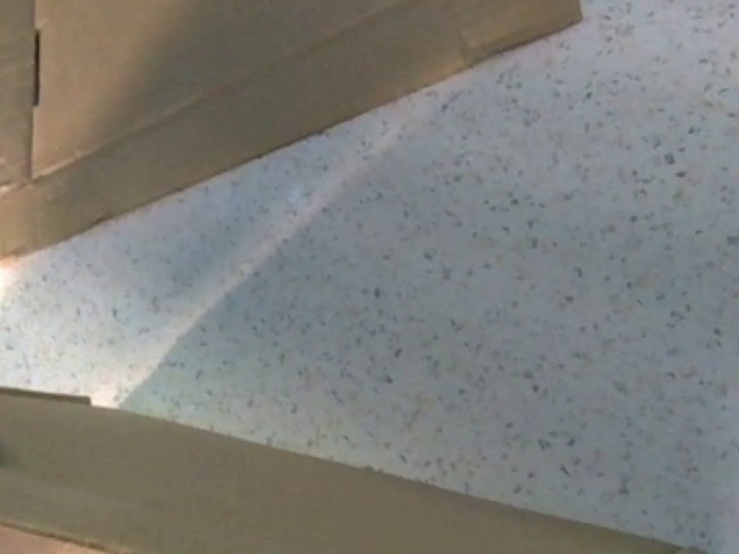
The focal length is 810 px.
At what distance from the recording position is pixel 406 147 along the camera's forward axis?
1.187 feet

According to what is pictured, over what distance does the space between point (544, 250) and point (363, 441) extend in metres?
0.10

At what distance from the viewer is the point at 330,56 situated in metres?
0.40

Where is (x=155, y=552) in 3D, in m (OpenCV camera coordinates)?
(-0.033, 0.042, 0.119)

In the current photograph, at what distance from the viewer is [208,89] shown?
430 millimetres

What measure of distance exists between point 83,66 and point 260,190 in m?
0.17

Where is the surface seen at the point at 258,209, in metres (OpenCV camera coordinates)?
(-0.054, -0.032, 0.392)

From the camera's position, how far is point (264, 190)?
394mm

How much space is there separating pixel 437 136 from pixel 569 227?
0.252 ft

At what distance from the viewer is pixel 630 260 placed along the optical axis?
0.29 meters

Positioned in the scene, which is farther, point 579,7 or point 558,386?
point 579,7

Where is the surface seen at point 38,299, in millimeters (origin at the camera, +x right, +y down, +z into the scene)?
(-188, 13, 451)

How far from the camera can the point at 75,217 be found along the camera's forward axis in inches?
18.00

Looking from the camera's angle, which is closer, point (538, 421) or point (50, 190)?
point (538, 421)

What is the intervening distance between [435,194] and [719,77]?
0.11m

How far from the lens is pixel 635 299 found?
289 mm

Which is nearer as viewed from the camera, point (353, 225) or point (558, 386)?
point (558, 386)

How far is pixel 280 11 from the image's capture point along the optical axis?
42.0 cm

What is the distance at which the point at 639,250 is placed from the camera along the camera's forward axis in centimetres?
29.5

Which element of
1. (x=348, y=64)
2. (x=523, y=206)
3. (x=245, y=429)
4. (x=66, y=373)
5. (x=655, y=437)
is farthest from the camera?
(x=66, y=373)

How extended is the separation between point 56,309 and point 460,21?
0.26 m

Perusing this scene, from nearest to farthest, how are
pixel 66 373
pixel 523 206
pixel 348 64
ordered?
pixel 523 206
pixel 348 64
pixel 66 373

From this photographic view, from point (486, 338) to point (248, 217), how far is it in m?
0.14
